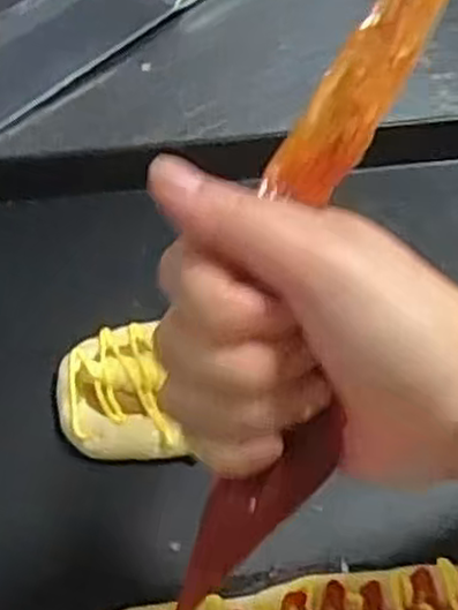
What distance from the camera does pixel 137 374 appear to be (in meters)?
0.421

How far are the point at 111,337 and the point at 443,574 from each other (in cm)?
20.0

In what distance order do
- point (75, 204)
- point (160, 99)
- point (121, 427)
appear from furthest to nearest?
point (160, 99)
point (75, 204)
point (121, 427)

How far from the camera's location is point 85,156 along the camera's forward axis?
0.509 meters

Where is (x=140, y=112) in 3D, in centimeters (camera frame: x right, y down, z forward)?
(-6.3, -13.6, 57.4)

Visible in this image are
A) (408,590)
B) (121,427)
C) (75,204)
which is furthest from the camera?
(75,204)

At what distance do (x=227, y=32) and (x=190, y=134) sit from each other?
10.6cm

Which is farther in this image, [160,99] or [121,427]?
[160,99]

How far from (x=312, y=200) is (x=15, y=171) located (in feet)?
1.003

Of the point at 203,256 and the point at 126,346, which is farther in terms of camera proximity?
the point at 126,346

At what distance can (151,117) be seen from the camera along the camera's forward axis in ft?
1.877

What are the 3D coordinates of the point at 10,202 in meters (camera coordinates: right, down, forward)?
(-0.138, -0.065, 0.517)

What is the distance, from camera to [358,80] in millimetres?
254

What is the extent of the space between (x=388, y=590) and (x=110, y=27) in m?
0.441

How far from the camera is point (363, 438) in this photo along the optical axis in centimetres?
25.5

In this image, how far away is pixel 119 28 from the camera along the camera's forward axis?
612 mm

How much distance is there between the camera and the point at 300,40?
618 mm

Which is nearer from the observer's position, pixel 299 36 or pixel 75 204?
pixel 75 204

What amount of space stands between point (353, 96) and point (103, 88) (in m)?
0.365

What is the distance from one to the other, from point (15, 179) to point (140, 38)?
0.573ft

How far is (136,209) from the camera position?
0.527 metres

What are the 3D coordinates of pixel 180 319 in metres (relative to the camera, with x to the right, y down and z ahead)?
(-0.015, 0.004, 0.253)

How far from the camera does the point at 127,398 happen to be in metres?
0.420
